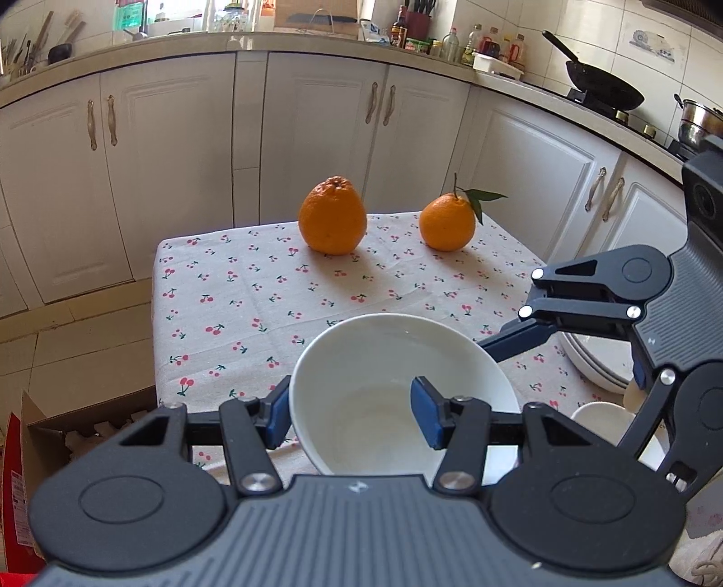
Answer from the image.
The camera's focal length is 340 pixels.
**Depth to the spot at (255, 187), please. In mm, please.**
about 971 millimeters

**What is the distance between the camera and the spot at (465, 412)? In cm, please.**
about 9.5 centimeters

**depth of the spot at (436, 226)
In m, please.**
about 0.436 meters

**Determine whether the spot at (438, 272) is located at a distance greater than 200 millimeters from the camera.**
yes

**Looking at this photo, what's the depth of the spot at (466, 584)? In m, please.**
about 0.030 meters

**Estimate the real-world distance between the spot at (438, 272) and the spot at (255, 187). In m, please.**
about 0.759 meters

